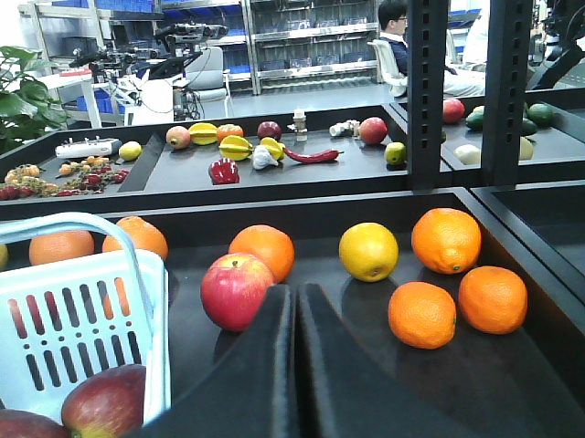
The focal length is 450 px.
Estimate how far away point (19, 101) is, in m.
2.16
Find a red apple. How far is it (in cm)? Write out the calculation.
Position in the image: (236, 282)
Edges: (214, 321), (252, 255)
Apparent span = sqrt((252 - 214)**2 + (321 - 255)**2) = 76 px
Real span ~ 9.4 cm
Depth = focal length * real span / apparent span = 450 * 9.4 / 76 = 55.7 cm
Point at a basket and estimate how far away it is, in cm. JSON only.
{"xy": [64, 339], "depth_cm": 47.7}
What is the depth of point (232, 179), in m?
1.06
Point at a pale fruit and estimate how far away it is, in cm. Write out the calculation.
Position in the image: (368, 245)
Edges: (339, 252), (398, 252)
Apparent span = 398 - 339 = 59 px
Real span ~ 8.2 cm
Depth = focal length * real span / apparent span = 450 * 8.2 / 59 = 62.5 cm
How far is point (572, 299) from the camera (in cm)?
47.3
